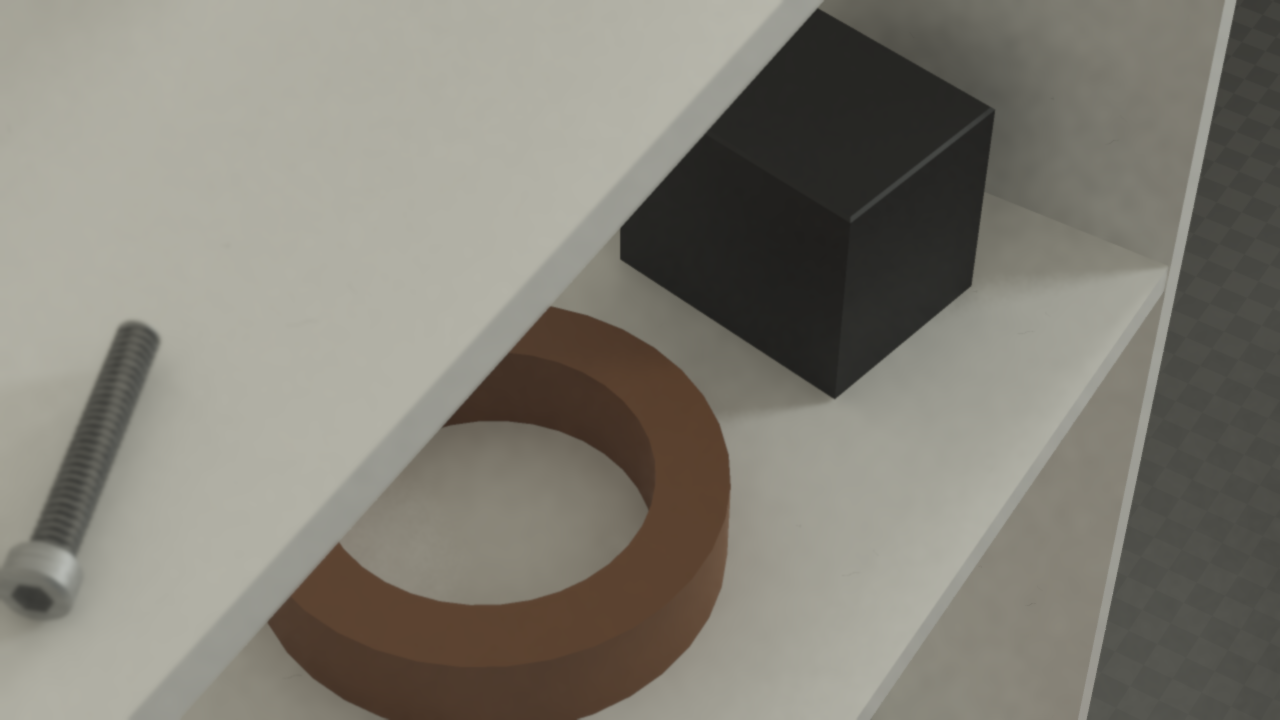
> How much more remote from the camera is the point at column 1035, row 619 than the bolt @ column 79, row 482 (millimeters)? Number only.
501
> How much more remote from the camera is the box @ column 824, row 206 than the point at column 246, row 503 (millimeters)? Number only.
301
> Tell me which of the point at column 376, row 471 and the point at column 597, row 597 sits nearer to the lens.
point at column 376, row 471
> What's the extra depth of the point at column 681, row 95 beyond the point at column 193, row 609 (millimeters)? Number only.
65
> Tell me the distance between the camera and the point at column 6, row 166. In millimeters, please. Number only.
389
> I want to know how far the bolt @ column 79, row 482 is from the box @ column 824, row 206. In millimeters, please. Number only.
331
